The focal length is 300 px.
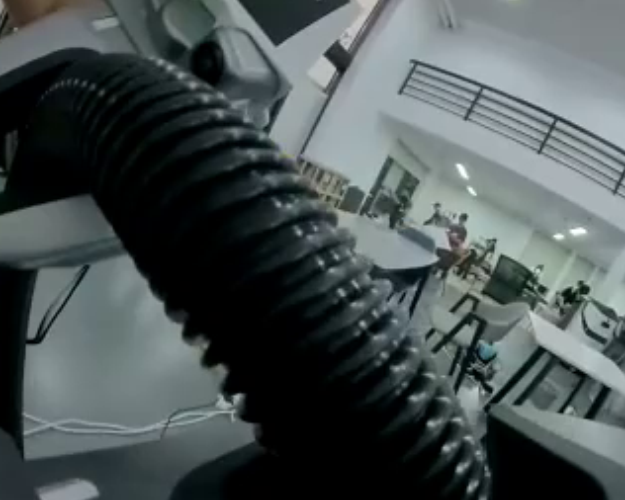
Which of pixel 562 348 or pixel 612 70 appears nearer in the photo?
pixel 562 348

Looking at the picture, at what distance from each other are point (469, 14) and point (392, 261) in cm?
590.0

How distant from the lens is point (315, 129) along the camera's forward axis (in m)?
5.036

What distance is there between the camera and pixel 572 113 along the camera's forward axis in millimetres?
3597

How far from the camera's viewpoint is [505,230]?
522.2 cm

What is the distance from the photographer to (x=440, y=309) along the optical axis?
1.810 m

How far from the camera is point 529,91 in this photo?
13.119ft

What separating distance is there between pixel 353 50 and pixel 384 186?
316.1cm

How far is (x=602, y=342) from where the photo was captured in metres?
2.709

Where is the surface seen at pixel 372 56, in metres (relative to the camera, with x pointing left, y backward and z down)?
(-0.835, -4.557, -3.302)

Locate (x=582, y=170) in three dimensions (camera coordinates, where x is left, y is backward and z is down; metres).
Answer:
(-4.357, -3.556, -1.406)

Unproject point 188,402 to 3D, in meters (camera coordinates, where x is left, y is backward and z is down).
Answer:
(0.521, -1.163, 0.591)

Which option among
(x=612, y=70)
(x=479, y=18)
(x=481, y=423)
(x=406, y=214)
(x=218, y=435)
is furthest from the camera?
(x=406, y=214)

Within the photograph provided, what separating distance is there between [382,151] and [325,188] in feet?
10.220

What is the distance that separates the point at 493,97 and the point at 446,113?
934mm

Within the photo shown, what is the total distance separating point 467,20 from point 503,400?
253.65 inches

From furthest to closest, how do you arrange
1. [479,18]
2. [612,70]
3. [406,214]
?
[406,214] > [479,18] > [612,70]

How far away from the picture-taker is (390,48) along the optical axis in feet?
15.281

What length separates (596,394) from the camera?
2.266m

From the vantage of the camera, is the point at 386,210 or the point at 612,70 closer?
the point at 612,70

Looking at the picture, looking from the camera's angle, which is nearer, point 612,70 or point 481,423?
point 481,423

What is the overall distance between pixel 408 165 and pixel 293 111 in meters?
3.107

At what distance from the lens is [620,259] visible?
319.5 cm
